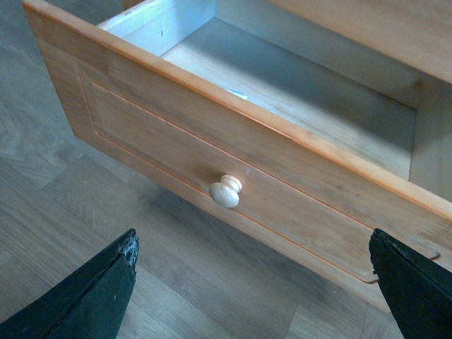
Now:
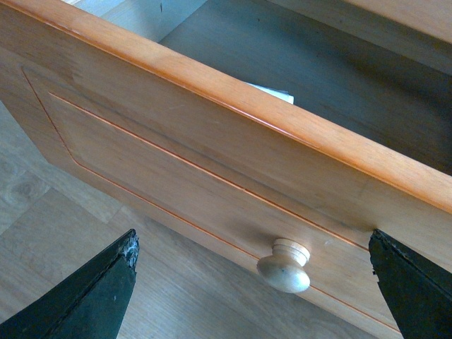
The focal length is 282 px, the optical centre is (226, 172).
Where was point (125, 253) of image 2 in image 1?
on the gripper
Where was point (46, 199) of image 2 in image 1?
[80, 162]
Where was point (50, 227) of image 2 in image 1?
[83, 183]
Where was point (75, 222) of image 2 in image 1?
[102, 180]
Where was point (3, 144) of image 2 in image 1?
[47, 120]
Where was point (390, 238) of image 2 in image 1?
on the gripper
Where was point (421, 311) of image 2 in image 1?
on the gripper
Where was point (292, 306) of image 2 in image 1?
[272, 254]
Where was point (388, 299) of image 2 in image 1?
on the gripper
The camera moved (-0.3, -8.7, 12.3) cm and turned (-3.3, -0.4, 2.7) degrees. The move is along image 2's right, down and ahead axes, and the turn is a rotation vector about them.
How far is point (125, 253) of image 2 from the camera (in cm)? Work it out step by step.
Match in image 1: it moves with the camera, so can't triangulate
Depth by eye ≈ 9.0 cm
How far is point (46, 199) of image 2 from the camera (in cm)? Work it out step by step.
Match in image 1: (80, 162)
Lens distortion: small
Without the rotation = (80, 162) rotated by (3.3, 0.4, -2.7) degrees = (81, 153)
Shift in y = 153 - 199 = -46 px
Pixels from centre = 153 - 172 = -19 px
Depth = (focal length · move down - pixels from centre · move ahead) / shift = (282 · (-8.7) - (-19) · 12.3) / (-46) = (-2453.4 - (-233.7)) / (-46) = -2219.7 / (-46) = 48.3 cm
